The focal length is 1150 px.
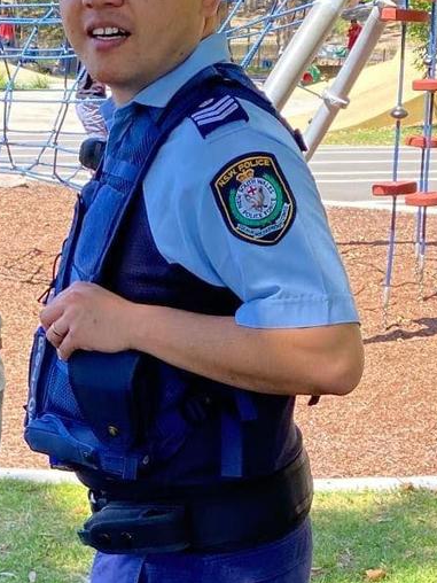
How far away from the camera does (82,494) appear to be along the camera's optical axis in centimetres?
462

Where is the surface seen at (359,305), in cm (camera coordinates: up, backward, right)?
(-10, -763, 94)

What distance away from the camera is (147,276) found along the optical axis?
158cm

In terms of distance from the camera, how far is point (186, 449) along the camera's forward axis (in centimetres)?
160

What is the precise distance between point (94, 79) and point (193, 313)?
45 cm

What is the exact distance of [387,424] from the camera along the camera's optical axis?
5622mm

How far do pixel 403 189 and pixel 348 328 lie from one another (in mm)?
5794

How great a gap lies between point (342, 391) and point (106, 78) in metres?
0.57

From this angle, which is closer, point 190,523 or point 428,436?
point 190,523

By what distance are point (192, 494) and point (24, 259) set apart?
7449 millimetres

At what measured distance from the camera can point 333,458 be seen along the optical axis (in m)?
5.17

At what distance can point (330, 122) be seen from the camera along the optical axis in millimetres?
7606

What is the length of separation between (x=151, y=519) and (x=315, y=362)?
330mm

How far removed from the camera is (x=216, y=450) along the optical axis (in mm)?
1610

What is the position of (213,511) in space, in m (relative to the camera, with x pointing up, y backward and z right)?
(-0.31, -1.62, -0.01)

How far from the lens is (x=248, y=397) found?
1.57 m

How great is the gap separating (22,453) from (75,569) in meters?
1.38

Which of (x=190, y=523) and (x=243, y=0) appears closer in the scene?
(x=190, y=523)

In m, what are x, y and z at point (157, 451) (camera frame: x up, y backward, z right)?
(-0.22, -1.60, -0.08)

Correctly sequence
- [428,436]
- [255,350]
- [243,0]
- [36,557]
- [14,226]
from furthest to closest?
[14,226] → [243,0] → [428,436] → [36,557] → [255,350]

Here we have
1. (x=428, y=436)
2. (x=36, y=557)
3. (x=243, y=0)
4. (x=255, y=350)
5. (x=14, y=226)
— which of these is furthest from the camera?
(x=14, y=226)

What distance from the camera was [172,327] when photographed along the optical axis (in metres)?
1.52
